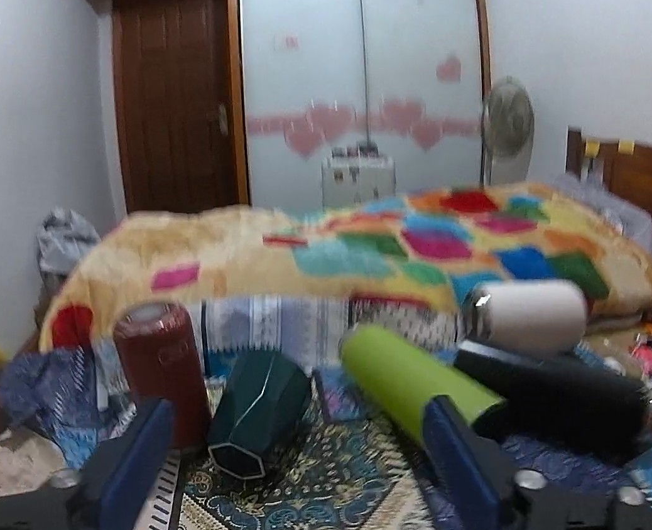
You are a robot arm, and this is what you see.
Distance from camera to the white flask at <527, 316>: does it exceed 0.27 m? Yes.
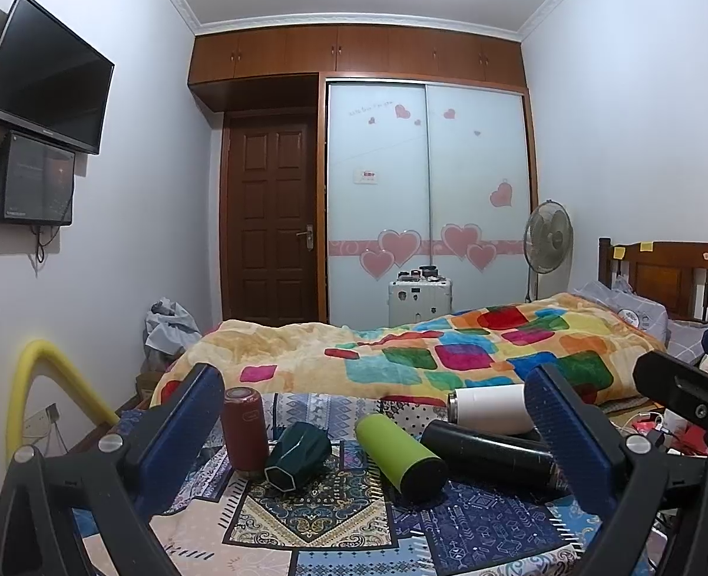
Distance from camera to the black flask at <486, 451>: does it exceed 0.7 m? No.
